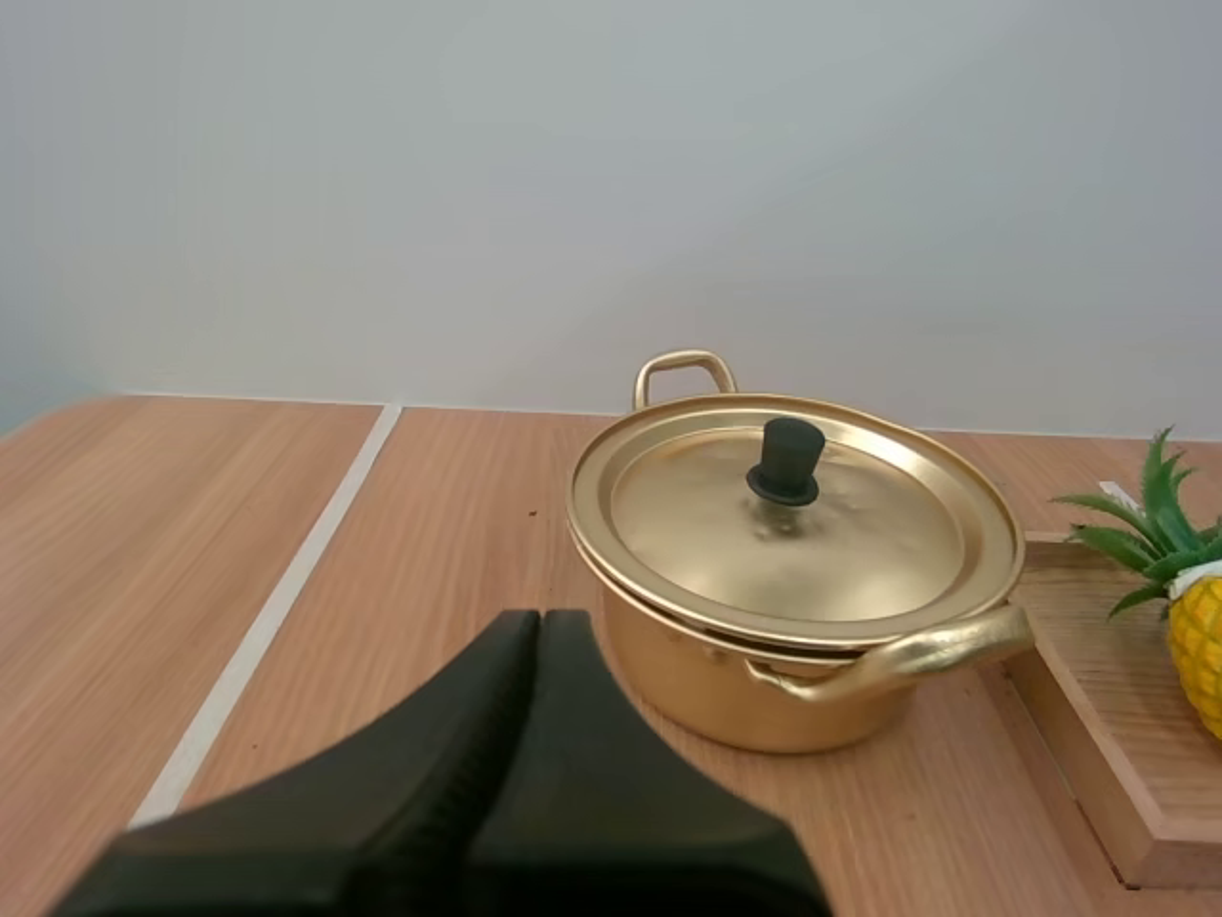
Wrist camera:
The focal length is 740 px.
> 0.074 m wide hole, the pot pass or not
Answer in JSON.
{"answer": false}
